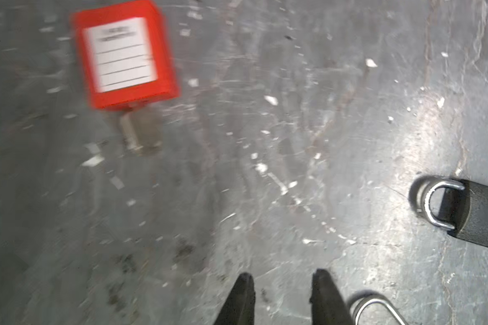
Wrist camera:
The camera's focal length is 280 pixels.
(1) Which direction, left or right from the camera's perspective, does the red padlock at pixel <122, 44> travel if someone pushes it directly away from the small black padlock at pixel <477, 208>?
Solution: left
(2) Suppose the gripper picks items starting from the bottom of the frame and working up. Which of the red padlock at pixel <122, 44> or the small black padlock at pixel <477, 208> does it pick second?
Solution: the red padlock
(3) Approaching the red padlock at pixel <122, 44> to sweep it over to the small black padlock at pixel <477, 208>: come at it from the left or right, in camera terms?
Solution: left
